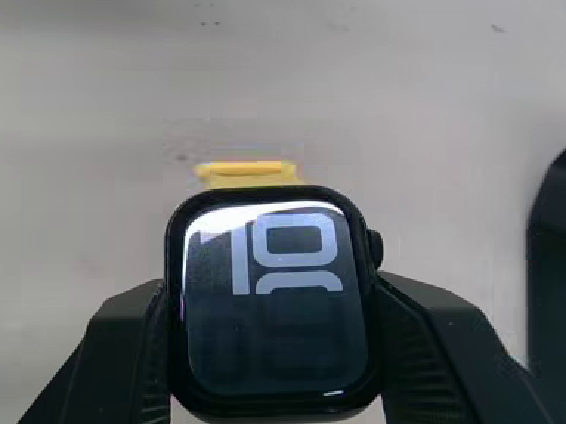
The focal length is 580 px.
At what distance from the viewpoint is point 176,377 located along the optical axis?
8.6 cm

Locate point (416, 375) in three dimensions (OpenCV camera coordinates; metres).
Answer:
(0.017, 0.022, 0.079)

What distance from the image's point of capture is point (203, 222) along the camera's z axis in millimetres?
97

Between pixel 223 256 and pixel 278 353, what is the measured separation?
0.018m

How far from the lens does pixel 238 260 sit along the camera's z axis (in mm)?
94

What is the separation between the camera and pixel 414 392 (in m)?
0.079

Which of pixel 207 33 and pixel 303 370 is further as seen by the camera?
pixel 207 33

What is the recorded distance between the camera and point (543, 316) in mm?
227

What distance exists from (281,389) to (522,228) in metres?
0.197

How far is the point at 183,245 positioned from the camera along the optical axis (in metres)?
0.095

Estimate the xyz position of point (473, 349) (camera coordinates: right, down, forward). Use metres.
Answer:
(0.022, 0.016, 0.071)

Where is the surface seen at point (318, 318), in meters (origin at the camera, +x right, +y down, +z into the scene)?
(0.005, 0.016, 0.091)

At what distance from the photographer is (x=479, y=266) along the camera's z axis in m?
0.235

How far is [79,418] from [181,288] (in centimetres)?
3.4

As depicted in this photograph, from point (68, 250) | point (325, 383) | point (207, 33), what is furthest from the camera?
point (207, 33)

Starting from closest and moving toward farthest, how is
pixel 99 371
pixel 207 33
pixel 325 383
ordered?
1. pixel 99 371
2. pixel 325 383
3. pixel 207 33

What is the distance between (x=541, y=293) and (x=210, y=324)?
0.182 metres

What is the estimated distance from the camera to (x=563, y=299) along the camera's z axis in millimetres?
235

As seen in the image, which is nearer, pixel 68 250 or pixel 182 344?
pixel 182 344

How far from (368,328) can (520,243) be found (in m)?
0.179

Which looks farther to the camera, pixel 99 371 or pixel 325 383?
pixel 325 383

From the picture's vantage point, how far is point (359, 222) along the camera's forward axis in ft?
0.330

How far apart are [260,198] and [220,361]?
0.029m
